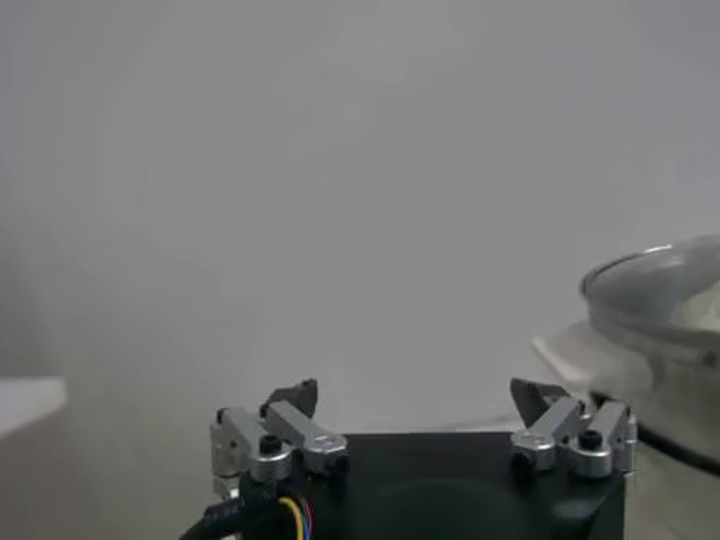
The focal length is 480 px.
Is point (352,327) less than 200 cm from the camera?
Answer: Yes
